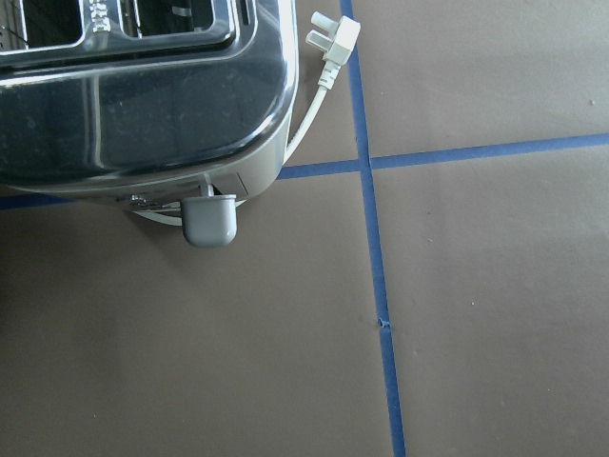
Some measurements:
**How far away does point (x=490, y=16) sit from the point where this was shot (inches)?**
About 14.8 in.

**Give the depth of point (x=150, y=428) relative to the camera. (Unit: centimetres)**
About 34.6 cm.

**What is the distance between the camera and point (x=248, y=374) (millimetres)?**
About 352 mm.

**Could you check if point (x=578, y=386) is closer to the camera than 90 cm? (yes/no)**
Yes.

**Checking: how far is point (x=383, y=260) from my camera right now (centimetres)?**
About 36.3 cm.

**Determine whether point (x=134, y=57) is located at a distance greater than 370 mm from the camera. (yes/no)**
No.

